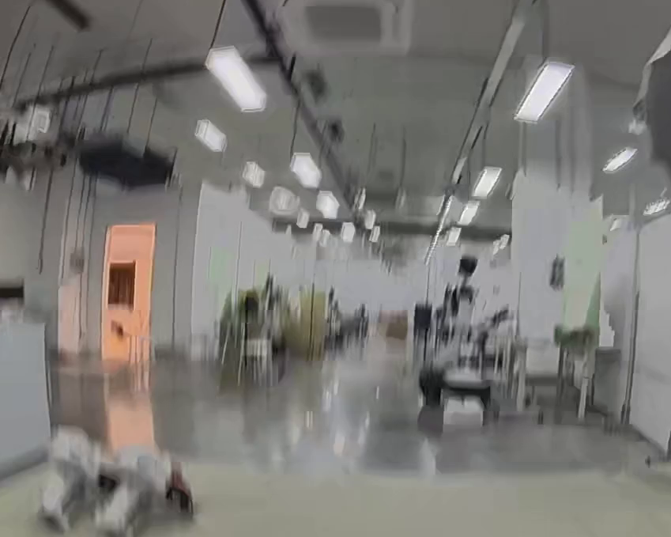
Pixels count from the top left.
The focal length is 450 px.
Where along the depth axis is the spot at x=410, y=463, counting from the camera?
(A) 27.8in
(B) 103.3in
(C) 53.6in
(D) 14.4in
B
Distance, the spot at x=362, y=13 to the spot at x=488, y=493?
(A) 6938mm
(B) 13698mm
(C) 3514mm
C
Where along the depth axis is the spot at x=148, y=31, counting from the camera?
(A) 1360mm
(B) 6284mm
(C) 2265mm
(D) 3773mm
B
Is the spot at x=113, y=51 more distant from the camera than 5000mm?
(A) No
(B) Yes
B
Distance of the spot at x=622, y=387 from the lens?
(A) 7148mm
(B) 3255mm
B
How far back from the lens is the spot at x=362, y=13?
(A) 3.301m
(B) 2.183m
A
